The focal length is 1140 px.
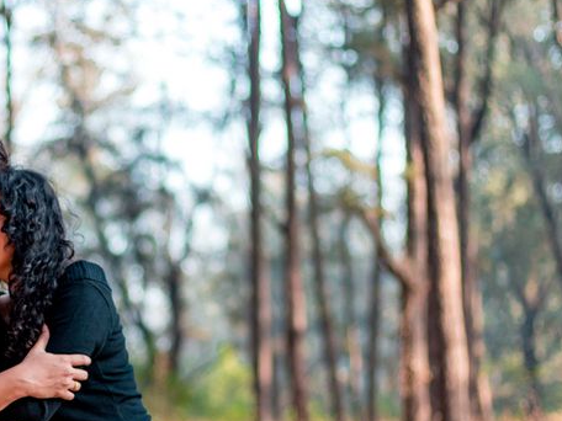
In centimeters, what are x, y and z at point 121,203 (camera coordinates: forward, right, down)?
(2716, -381, -16)

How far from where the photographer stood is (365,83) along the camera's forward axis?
27.0 meters

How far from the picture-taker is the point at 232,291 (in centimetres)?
4406

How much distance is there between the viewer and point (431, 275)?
31.0 feet

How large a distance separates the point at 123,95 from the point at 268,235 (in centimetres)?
2620

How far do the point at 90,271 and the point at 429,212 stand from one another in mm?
6771

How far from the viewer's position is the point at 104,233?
27.4 metres

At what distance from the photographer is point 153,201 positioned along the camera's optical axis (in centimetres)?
2722

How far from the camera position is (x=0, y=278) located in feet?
9.70

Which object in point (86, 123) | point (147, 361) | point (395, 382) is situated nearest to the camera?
point (147, 361)

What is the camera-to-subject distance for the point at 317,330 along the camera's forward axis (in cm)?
5196

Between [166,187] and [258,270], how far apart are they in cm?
1118

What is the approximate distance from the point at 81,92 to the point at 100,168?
1.93m

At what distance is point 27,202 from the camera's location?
2878 millimetres

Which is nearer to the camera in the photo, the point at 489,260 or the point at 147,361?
the point at 147,361

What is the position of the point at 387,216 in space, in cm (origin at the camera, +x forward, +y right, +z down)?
(1061, 96, 5)

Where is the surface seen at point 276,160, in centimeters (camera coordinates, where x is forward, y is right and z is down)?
(2999, -12, -130)

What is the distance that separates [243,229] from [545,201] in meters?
21.5

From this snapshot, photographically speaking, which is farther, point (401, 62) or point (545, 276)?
point (545, 276)

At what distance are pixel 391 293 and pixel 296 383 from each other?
39.9 meters

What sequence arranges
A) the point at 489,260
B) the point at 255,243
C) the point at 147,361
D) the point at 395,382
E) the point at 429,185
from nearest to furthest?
the point at 429,185 < the point at 255,243 < the point at 147,361 < the point at 395,382 < the point at 489,260

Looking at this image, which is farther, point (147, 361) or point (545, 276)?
point (545, 276)

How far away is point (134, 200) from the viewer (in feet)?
89.0
